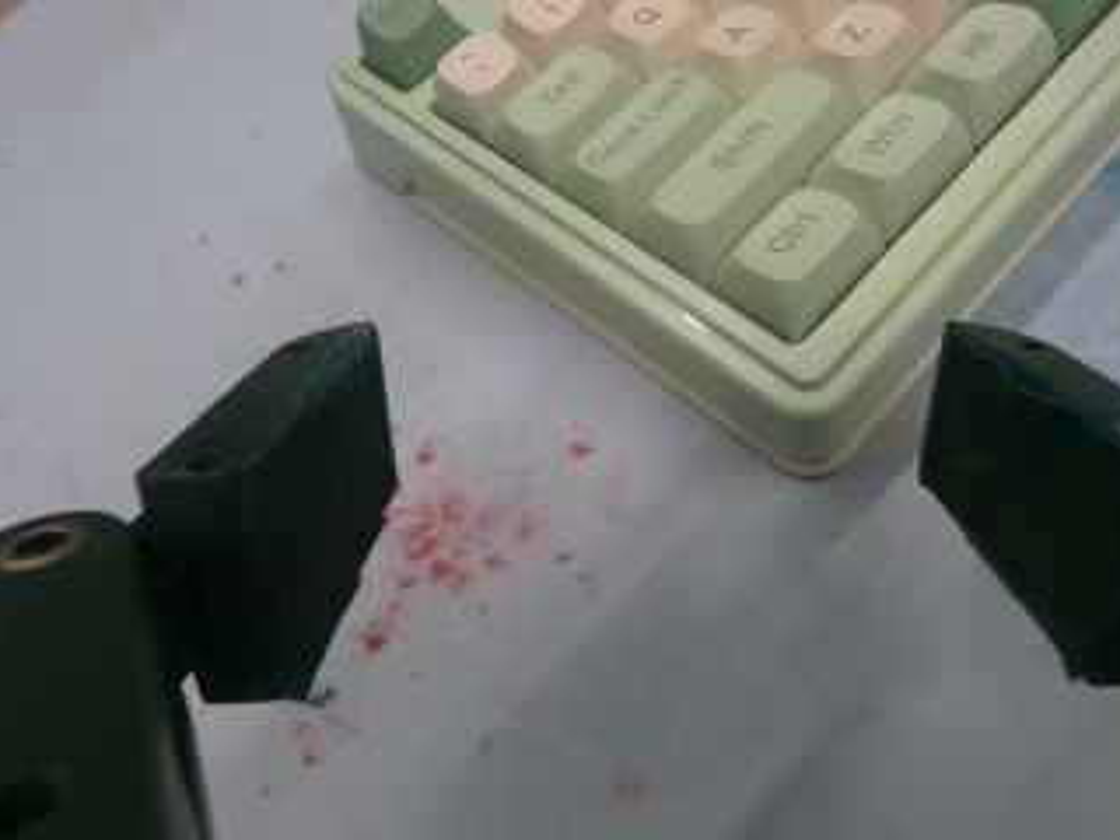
**Question:** To slide the keyboard at 764,180 to the nearest side edge of the photo, which way should it move, left or right? Return JSON.
**Answer:** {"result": "right"}

**Question:** If this photo were printed on thin paper and viewed from the printed side, on which side would the keyboard at 764,180 be: right or left? Return JSON.
**Answer:** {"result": "right"}

